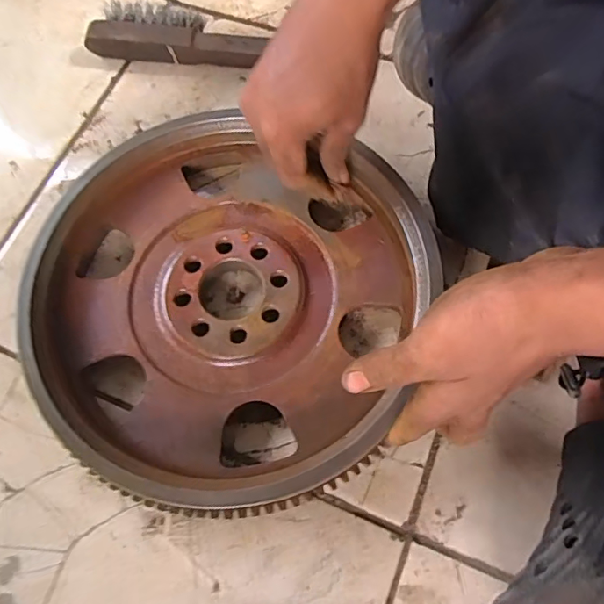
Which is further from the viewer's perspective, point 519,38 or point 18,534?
point 18,534

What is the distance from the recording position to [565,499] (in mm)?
308

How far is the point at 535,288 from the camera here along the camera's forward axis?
0.22m

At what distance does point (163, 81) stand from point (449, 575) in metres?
0.50

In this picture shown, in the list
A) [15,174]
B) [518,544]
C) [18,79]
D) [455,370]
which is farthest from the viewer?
[18,79]

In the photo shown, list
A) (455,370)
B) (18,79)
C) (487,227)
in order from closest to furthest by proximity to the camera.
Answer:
(455,370), (487,227), (18,79)

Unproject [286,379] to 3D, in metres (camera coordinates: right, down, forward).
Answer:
(-0.011, 0.057, 0.375)

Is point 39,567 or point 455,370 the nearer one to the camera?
point 455,370

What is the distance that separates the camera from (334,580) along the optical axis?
348mm

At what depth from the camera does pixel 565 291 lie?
0.21 meters

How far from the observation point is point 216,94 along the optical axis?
19.83 inches

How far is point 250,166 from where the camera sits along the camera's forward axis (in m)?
0.45

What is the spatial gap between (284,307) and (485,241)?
0.16m

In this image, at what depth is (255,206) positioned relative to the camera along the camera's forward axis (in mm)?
429

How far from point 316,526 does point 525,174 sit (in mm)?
284

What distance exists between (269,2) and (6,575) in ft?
1.90

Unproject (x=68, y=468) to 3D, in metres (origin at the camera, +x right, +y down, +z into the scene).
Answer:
(-0.175, 0.124, 0.378)

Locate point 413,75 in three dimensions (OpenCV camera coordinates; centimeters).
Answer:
(9.5, -19.3, 43.3)

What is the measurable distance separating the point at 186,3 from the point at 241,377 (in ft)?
1.43

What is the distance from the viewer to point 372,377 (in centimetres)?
26.4

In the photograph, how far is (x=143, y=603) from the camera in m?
0.34

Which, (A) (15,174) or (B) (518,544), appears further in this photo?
(A) (15,174)

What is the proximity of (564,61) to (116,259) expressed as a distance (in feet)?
1.19
